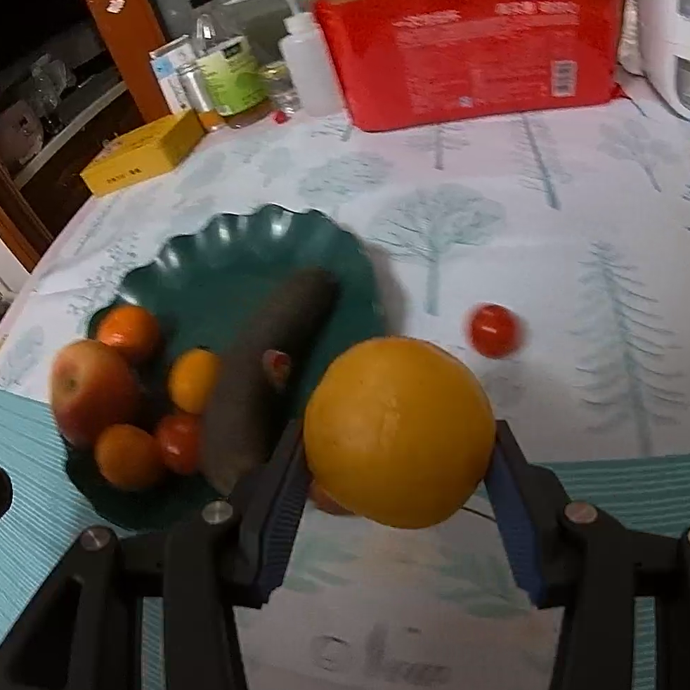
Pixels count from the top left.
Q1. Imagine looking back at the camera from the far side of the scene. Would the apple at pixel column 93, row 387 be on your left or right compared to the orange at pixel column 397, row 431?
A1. right

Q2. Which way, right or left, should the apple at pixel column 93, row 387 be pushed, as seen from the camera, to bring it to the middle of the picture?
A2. right

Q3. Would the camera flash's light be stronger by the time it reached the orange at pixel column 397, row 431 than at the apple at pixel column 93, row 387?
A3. yes

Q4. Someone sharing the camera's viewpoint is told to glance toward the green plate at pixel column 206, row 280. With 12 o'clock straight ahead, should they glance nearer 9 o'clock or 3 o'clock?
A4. 9 o'clock

